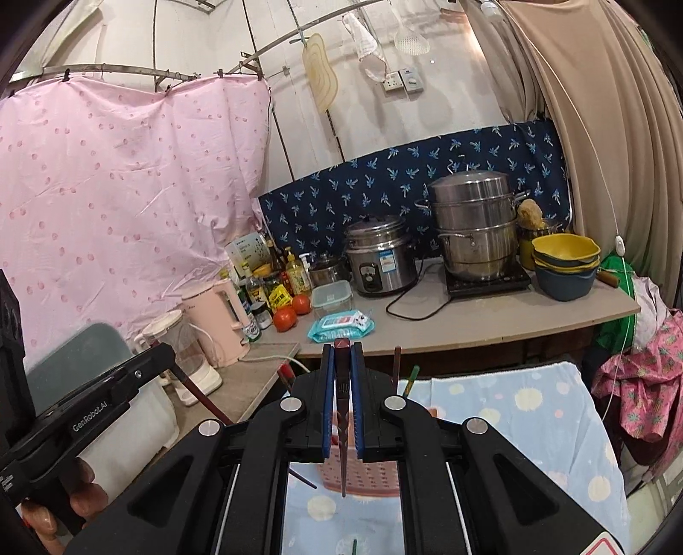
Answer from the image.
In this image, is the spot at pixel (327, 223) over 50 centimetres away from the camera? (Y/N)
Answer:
Y.
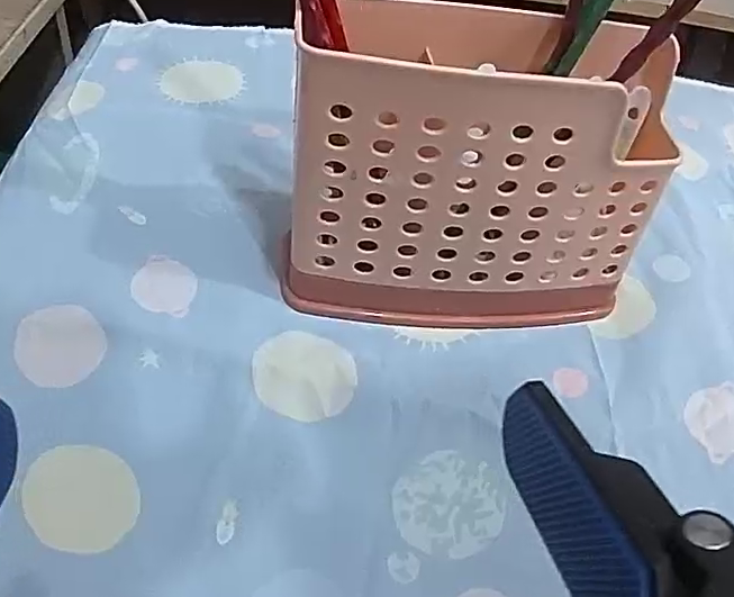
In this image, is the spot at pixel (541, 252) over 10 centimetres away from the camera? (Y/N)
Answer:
Y.
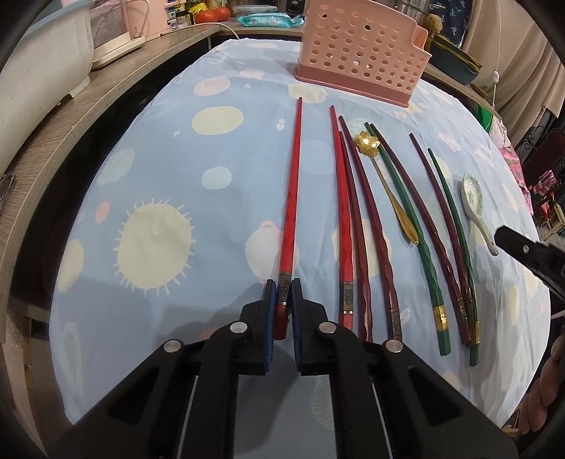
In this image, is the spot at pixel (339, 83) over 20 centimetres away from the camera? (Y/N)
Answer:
Y.
